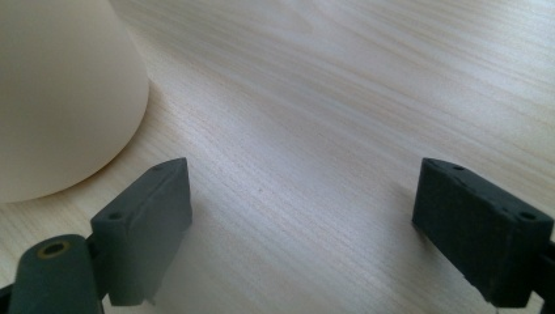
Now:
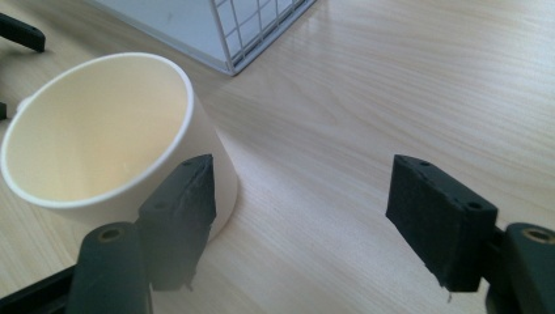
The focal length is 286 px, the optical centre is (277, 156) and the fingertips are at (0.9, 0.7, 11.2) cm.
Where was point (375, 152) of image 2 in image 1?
[365, 68]
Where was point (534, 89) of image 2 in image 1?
out of view
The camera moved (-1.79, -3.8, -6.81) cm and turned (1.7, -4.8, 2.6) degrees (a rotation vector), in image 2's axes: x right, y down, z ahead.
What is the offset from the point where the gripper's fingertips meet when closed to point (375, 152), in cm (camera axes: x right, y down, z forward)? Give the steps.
In image 1: (365, 68)
Lens distortion: small
Corrected for the turn = (365, 68) rotated by (-1.7, 4.8, -2.6) degrees = (387, 70)
Shift in y = 70 − 152 = -82 px
Pixels from centre = 70 − 156 = -86 px
Depth = (focal length × move down − pixels from centre × move ahead) / shift = (286 × (-3.8) − (-86) × (-6.81)) / (-82) = (-1086.8 − 585.66) / (-82) = -1672.46 / (-82) = 20.4 cm
Right of the camera = (x − centre x) × depth / focal length = (375 − 277) × 20.4 / 286 = 7.0 cm
Down from the camera = (y − centre y) × depth / focal length = (152 − 156) × 20.4 / 286 = -0.3 cm
From the fingertips = (right, down, depth) − fingertips = (7.0, -0.3, 20.4) − (0.9, 0.7, 11.2) = (6.1, -1.0, 9.2) cm
Would closing now pinch that exact spot? no
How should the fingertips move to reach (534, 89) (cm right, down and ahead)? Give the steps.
In image 1: out of view, so can't triangulate
Depth by eye ≈ 21.7 cm
Right of the camera ≈ 19.8 cm
Down from the camera ≈ -5.1 cm
From the fingertips = (right, down, depth) − fingertips = (19.8, -5.1, 21.7) − (0.9, 0.7, 11.2) = (18.9, -5.8, 10.5) cm
Would closing now pinch that exact spot? no
